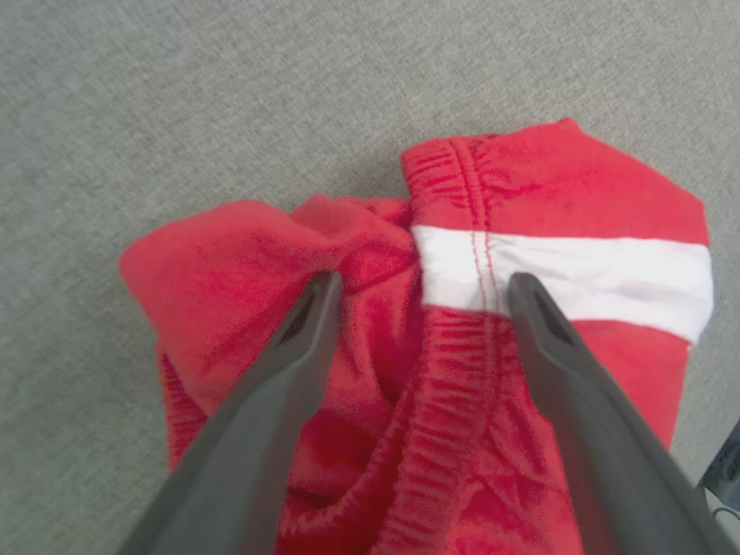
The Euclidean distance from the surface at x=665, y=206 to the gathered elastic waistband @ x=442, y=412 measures 8.9 centimetres.
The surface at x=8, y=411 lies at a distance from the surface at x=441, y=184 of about 12.9 centimetres.
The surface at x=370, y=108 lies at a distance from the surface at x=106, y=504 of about 14.1 centimetres.
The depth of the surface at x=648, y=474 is 5.5 centimetres.
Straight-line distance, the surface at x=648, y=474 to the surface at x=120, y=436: 13.5 centimetres.
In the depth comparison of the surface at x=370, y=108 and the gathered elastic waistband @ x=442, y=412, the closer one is the gathered elastic waistband @ x=442, y=412.
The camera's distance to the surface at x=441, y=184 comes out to 11.3 centimetres.
